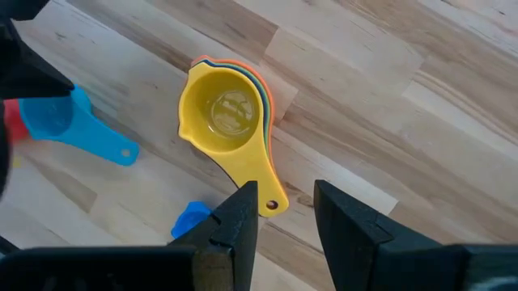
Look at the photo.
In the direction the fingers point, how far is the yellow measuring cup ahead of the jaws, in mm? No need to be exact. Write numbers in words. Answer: One hundred fifty-eight millimetres
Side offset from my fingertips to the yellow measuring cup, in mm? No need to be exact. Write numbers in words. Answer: Left by fifty-three millimetres
